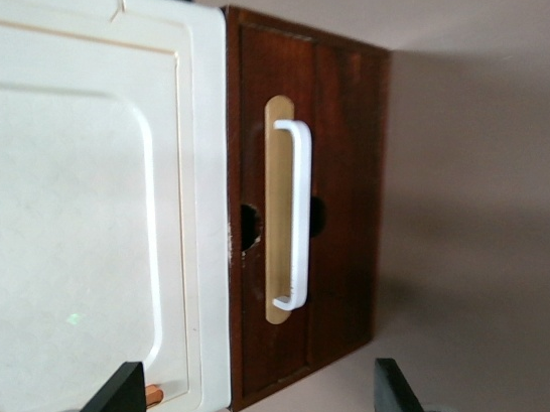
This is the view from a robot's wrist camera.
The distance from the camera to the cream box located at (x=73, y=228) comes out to 25 centimetres.
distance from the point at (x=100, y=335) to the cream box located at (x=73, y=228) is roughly 8 centimetres
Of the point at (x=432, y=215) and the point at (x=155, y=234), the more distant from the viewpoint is the point at (x=432, y=215).
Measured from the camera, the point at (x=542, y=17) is 31 centimetres away.
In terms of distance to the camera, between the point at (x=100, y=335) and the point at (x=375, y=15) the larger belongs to the point at (x=375, y=15).
